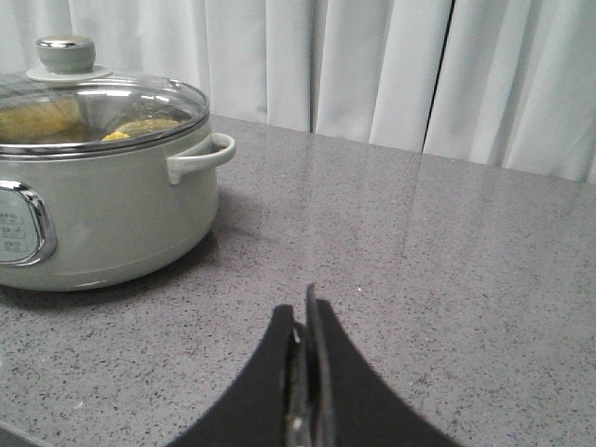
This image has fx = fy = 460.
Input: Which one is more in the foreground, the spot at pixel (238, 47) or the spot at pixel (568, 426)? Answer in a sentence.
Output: Looking at the spot at pixel (238, 47) and the spot at pixel (568, 426), what sits nearer the lens is the spot at pixel (568, 426).
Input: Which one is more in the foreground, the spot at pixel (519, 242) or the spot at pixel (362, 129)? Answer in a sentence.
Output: Looking at the spot at pixel (519, 242) and the spot at pixel (362, 129), what sits nearer the lens is the spot at pixel (519, 242).
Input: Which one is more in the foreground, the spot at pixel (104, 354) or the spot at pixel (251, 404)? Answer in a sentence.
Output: Looking at the spot at pixel (104, 354) and the spot at pixel (251, 404), what sits nearer the lens is the spot at pixel (251, 404).
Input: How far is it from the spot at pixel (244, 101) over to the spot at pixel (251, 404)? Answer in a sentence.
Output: Between the spot at pixel (244, 101) and the spot at pixel (251, 404), the distance is 82.2 cm.
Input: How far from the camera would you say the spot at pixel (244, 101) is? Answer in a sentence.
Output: Looking through the camera, the spot at pixel (244, 101) is about 85.4 cm away.
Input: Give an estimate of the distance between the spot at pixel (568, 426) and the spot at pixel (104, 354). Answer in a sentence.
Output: The Euclidean distance from the spot at pixel (568, 426) to the spot at pixel (104, 354) measures 33.4 cm.
